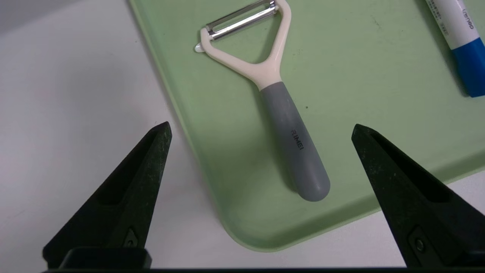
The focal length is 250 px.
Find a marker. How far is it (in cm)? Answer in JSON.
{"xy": [457, 25], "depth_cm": 16.3}
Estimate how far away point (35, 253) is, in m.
0.19
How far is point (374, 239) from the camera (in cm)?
18.5
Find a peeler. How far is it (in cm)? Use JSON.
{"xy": [308, 174], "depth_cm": 16.2}
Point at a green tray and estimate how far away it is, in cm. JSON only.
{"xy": [369, 76], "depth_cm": 17.8}
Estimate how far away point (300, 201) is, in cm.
18.3
